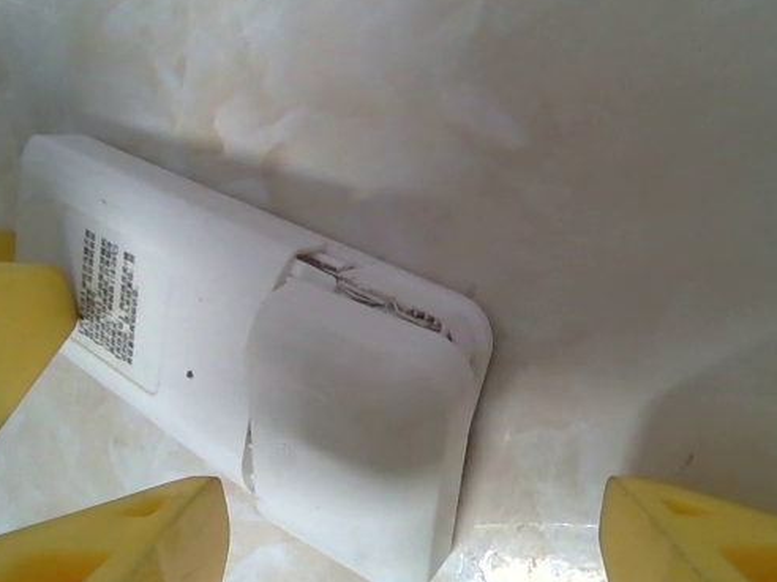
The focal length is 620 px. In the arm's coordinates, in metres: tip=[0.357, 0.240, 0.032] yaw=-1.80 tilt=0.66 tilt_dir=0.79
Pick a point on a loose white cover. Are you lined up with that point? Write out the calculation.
Loose white cover: at (354, 432)
Spot straight below the gripper: (438, 490)
Error right in the picture ≈ -0.013 m
Error up in the picture ≈ 0.008 m
Picture right, in the arm's axes = (cos(yaw), sin(yaw)) = (cos(-1.80), sin(-1.80)) = (-0.227, -0.974)
Picture up, in the arm's axes = (-sin(yaw), cos(yaw)) = (0.974, -0.227)
Move = error right × picture right + error up × picture up = -0.013 × (-0.227, -0.974) + 0.008 × (0.974, -0.227) = (0.011, 0.011) m
Target = tip + move = (0.357, 0.240) + (0.011, 0.011) = (0.368, 0.251) m
Distance to move = √(0.011² + 0.011²) = 0.016 m
Lined up (within 0.02 m)? 0.016 < 0.02, so yes
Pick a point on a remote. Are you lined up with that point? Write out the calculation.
Remote: at (174, 283)
Spot straight below the gripper: (438, 490)
Error right in the picture ≈ -0.058 m
Error up in the picture ≈ 0.030 m
Picture right, in the arm's axes = (cos(yaw), sin(yaw)) = (cos(-1.80), sin(-1.80)) = (-0.227, -0.974)
Picture up, in the arm's axes = (-sin(yaw), cos(yaw)) = (0.974, -0.227)
Move = error right × picture right + error up × picture up = -0.058 × (-0.227, -0.974) + 0.030 × (0.974, -0.227) = (0.042, 0.050) m
Target = tip + move = (0.357, 0.240) + (0.042, 0.050) = (0.399, 0.290) m
Distance to move = √(0.042² + 0.050²) = 0.065 m
Lined up (within 0.02 m)? 0.065 ≥ 0.02, so no
